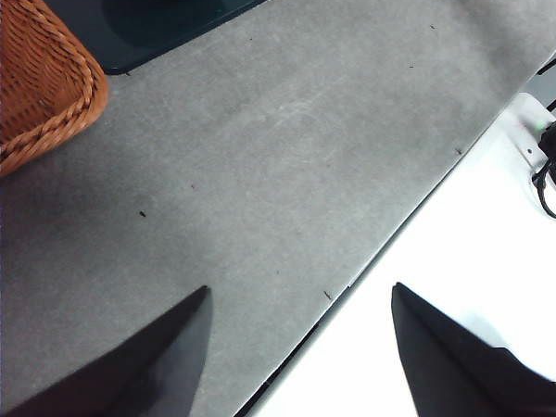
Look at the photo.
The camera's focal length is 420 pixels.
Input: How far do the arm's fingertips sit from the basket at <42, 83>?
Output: 11.0 in away.
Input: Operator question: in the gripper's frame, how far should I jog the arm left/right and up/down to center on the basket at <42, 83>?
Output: The gripper should go 7.4 in to the left and 1.6 in up.
